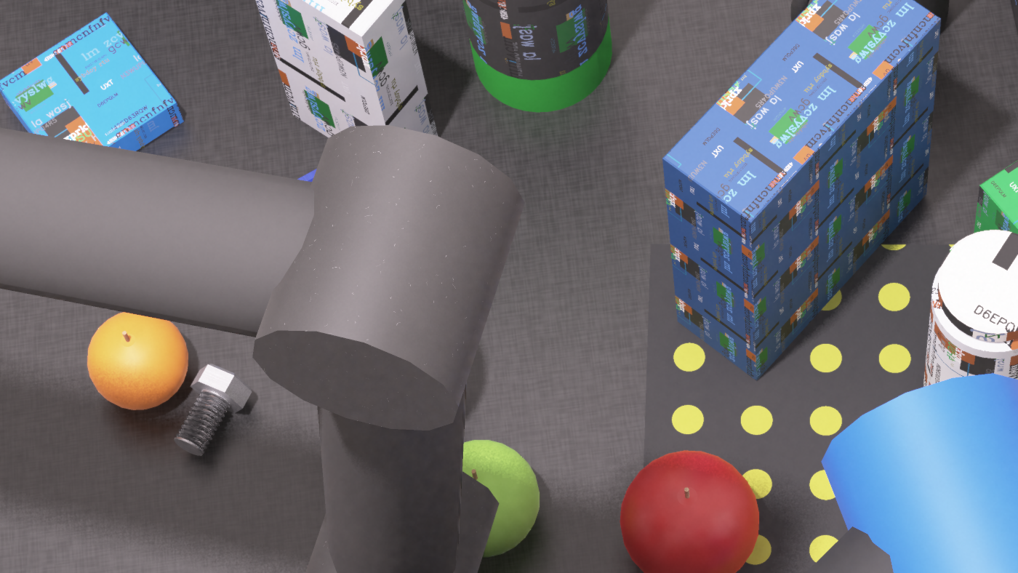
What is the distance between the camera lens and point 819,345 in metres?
1.68

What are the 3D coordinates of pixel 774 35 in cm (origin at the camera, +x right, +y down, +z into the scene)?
(16.7, -15.7, 177.6)

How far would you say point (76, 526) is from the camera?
1673 millimetres

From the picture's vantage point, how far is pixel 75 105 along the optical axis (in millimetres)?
1771

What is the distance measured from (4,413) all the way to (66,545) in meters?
0.10

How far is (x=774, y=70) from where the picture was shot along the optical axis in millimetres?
1528

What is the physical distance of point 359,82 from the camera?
5.437 feet

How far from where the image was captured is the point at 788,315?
5.392 feet

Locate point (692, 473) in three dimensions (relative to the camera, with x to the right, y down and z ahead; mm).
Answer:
(102, 104, 1574)

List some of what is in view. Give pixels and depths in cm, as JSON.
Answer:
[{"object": "box", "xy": [92, 91], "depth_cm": 177.5}]

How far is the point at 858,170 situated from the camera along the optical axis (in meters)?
1.58

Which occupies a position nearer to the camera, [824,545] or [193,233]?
[193,233]

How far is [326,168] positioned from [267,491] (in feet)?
1.91

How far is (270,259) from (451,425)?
0.15 meters

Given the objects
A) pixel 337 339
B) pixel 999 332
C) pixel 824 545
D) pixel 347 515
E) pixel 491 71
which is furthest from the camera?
pixel 491 71

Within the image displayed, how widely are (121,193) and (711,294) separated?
1.841ft

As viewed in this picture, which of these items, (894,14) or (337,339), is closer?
(337,339)

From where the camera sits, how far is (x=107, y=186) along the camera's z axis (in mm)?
1129
